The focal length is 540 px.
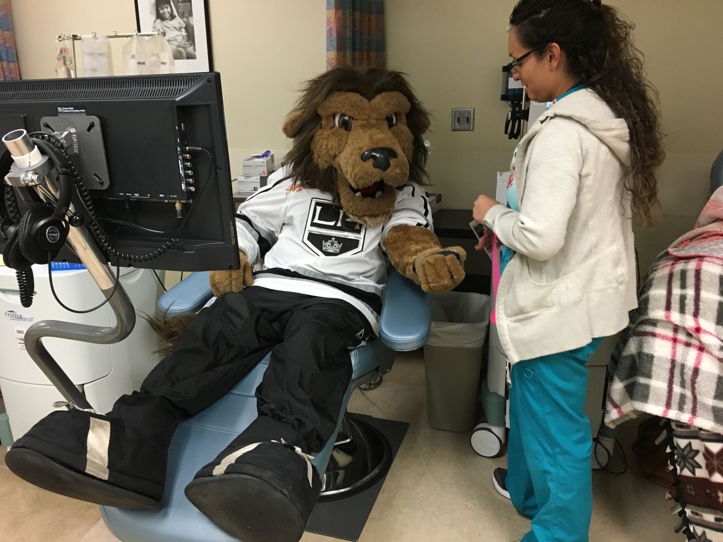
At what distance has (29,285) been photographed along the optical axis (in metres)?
0.98

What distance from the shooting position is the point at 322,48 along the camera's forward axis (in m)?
2.42

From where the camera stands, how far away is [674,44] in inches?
78.4

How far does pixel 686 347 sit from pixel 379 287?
2.53 ft

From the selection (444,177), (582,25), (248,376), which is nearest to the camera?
(582,25)

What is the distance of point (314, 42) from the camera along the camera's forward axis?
2424 mm

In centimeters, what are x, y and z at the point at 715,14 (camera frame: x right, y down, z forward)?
(127, -92, 193)

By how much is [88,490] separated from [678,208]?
7.10 ft

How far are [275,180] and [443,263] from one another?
2.05 feet

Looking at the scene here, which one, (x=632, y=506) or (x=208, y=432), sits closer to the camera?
(x=208, y=432)

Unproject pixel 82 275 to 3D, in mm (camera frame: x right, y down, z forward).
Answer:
(-816, 13, 1580)

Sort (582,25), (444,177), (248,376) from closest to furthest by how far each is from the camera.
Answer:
1. (582,25)
2. (248,376)
3. (444,177)

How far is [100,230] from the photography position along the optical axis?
0.96 meters

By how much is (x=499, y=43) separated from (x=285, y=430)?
1805 mm

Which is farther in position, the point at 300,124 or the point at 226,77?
the point at 226,77

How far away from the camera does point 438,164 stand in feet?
7.83

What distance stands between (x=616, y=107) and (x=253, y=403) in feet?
3.34

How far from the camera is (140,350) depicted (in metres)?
1.85

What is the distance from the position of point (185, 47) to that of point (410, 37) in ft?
3.63

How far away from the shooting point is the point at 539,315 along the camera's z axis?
3.87 feet

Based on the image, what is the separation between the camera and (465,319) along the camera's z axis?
2.03m

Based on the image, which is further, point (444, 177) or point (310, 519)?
point (444, 177)

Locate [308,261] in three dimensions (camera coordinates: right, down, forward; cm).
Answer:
(-15, -3, 153)
